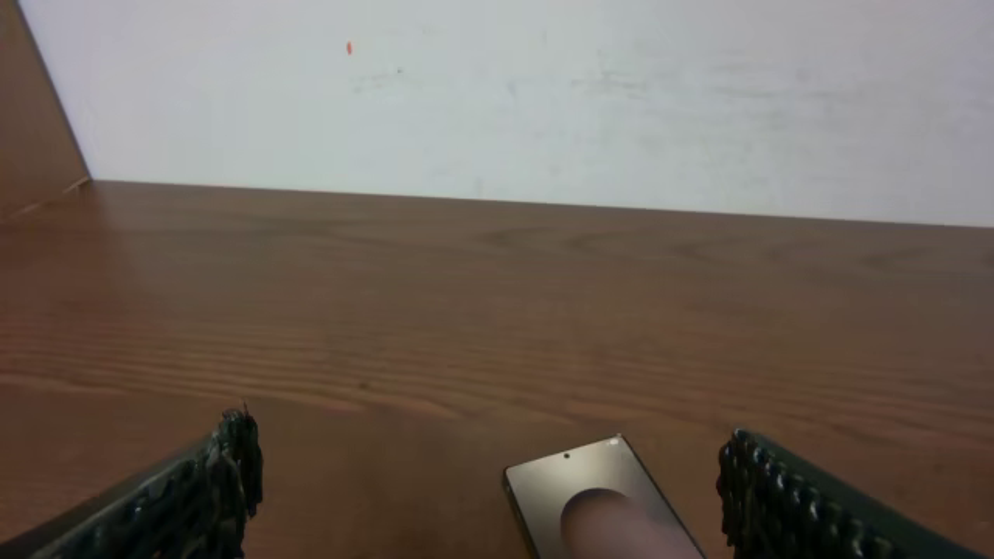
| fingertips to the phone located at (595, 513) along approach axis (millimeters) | 106 |
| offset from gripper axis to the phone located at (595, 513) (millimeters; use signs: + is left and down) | (-49, 146) |
